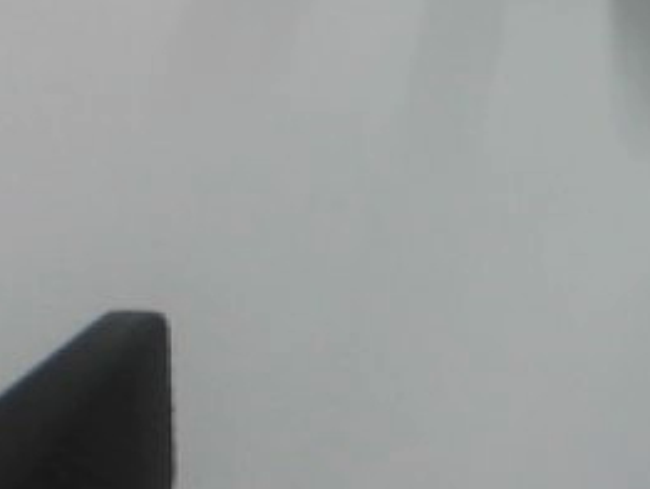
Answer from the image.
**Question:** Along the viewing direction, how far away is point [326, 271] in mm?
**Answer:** 451

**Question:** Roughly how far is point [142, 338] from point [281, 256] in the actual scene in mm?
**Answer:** 342

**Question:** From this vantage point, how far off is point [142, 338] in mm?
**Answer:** 113

